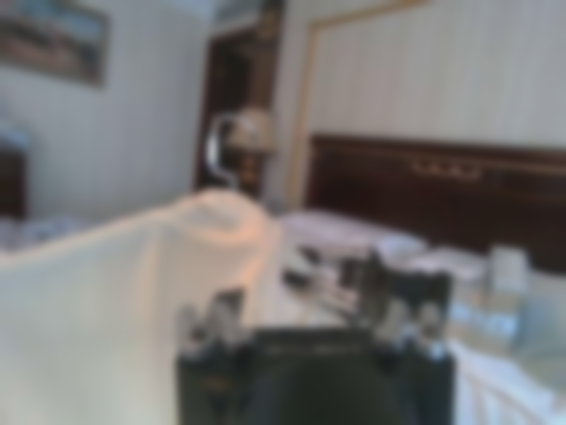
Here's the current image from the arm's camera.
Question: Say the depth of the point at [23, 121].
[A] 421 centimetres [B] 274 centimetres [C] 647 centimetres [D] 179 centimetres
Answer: B

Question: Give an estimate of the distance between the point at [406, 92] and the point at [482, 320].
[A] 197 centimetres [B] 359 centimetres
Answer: A

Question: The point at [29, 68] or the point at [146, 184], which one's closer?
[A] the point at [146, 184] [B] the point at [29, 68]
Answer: B

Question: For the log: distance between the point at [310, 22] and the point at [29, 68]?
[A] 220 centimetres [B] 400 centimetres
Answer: A

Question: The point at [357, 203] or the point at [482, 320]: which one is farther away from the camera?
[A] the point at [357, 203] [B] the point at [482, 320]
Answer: A

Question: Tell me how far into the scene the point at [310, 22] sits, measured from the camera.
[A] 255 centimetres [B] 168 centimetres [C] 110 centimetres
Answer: A

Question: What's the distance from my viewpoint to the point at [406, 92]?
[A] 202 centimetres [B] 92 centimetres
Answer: A

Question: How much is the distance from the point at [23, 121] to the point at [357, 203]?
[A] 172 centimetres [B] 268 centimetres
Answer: B

